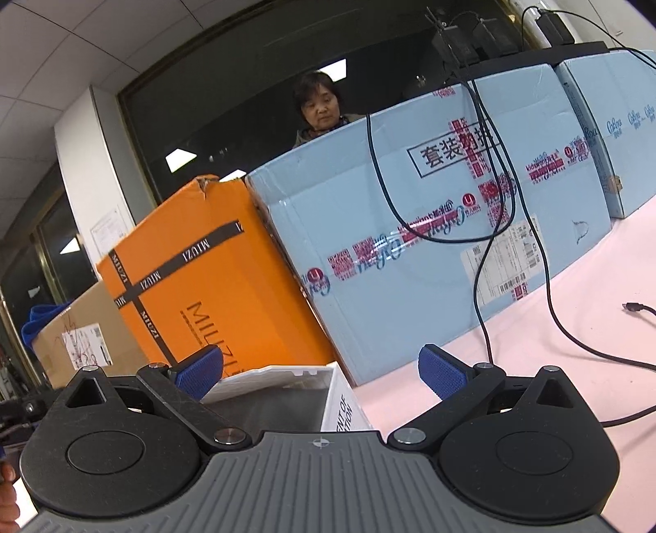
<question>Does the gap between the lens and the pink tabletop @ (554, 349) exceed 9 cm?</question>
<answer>yes</answer>
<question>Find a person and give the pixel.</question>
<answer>(320, 106)</answer>
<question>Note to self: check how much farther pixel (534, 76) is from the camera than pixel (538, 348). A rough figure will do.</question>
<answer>about 5 cm</answer>
